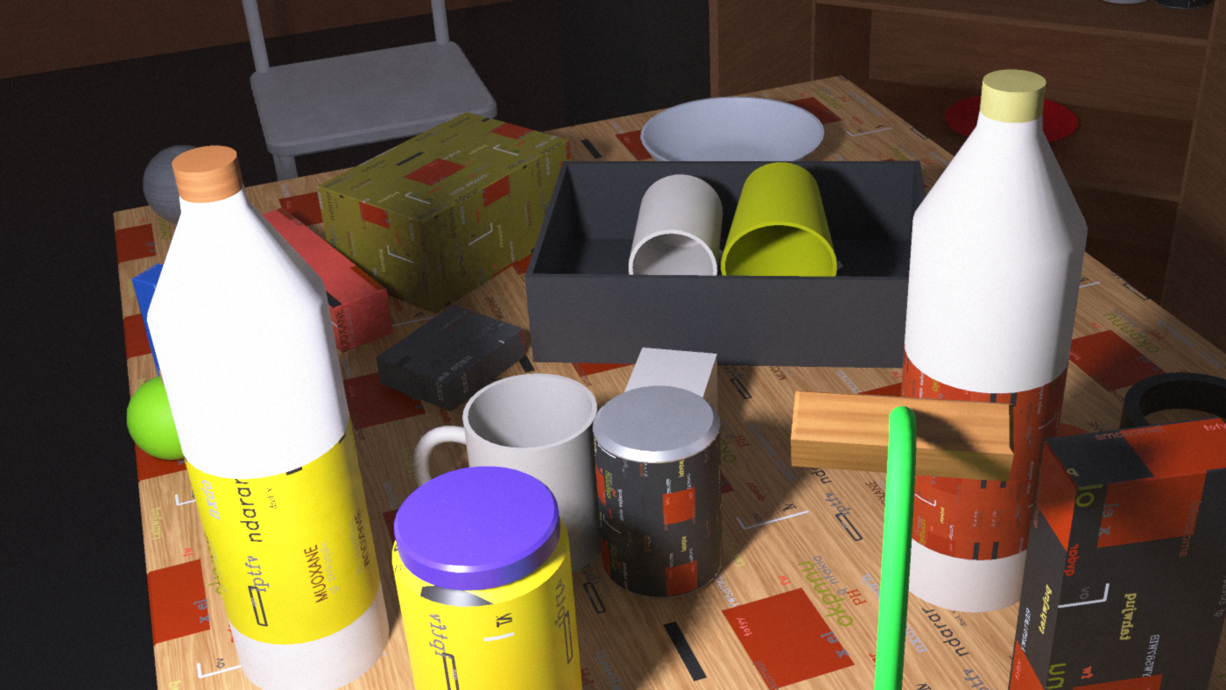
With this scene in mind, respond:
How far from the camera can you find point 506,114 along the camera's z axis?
12.489 ft

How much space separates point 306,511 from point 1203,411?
2.036ft

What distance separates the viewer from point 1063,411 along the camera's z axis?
978 mm

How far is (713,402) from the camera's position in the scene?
96.8 centimetres

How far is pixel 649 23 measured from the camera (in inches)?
98.97

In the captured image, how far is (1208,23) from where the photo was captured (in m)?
2.037

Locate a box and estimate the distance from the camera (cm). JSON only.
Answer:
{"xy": [445, 207], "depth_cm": 111.1}

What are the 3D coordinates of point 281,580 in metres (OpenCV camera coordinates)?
(-0.176, 0.125, 0.742)

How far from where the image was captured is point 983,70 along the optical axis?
2.464 m

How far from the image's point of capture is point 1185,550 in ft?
2.139

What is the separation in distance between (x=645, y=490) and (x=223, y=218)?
0.920ft

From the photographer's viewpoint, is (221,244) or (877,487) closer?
(221,244)

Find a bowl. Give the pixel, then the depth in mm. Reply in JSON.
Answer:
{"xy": [732, 131], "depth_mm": 1388}

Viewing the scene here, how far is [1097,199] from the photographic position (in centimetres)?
248.5

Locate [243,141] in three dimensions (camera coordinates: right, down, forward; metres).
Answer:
(-0.990, -0.546, 3.745)

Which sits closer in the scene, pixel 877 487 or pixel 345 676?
pixel 345 676

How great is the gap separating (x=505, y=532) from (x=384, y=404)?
0.389m

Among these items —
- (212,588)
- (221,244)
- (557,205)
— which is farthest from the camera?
(557,205)

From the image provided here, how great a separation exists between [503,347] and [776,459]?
0.230 meters
